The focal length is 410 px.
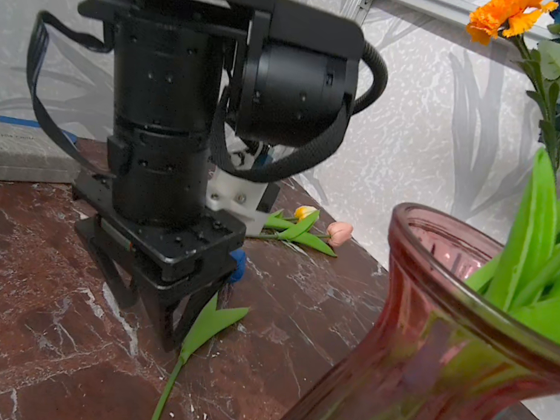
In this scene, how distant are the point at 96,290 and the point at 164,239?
0.175m

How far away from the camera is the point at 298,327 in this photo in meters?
0.458

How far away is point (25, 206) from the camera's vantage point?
416 mm

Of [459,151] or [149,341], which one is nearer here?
[149,341]

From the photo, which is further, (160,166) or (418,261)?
(160,166)

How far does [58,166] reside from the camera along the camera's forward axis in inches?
18.31

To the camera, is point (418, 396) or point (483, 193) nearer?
point (418, 396)

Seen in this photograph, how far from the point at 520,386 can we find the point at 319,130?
0.139m

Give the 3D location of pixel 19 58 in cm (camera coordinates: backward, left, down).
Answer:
(-58.2, 37.2, -20.1)

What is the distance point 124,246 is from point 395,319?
0.159m

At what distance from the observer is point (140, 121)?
21.0 cm

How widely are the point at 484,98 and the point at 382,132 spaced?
0.184 metres

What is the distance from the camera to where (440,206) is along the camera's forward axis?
0.697 m

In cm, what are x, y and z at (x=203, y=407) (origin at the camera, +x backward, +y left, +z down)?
(-31.6, 6.0, 14.6)

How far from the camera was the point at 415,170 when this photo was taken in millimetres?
735

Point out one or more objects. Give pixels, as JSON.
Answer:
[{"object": "pink glass vase", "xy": [401, 388]}]

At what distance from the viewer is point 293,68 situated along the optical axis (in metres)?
0.207

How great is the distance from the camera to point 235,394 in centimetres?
34.0
